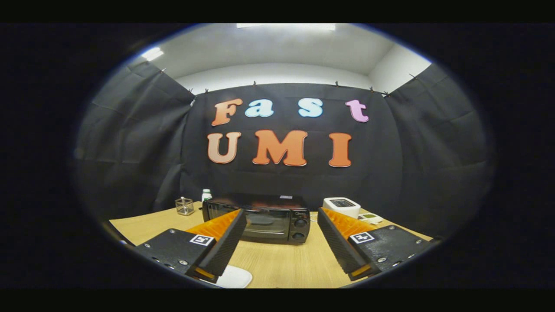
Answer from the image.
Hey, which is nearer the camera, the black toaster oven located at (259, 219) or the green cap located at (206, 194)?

The black toaster oven

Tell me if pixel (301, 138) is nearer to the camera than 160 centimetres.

Yes

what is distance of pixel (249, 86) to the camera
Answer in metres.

0.99 metres

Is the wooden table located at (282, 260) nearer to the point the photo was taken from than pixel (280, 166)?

Yes

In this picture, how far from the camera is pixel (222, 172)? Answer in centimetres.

94 centimetres

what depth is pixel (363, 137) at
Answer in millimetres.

874 millimetres

